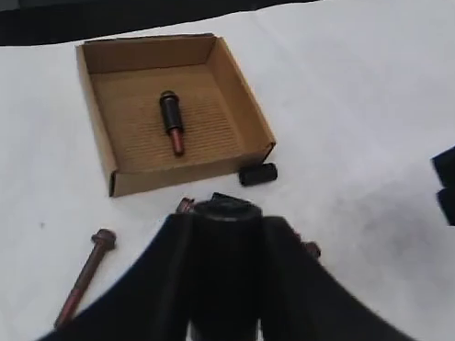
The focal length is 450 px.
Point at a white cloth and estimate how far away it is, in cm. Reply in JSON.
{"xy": [8, 139], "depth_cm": 40.1}
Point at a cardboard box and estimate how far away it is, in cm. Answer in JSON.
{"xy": [100, 124], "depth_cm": 38.7}
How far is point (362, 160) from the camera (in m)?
0.493
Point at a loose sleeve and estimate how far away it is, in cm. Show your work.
Location: (257, 174)
Endpoints: (239, 177), (277, 169)
Apparent size = √((277 − 239)² + (177 − 169)²) = 39 px
Actual size ≈ 3.8 cm
Depth = focal length × actual size ÷ apparent size = 450 × 3.8 ÷ 39 = 43.8 cm
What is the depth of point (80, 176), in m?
0.395
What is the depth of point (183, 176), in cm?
40.1
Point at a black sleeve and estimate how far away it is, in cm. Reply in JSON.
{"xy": [221, 296], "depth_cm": 10.3}
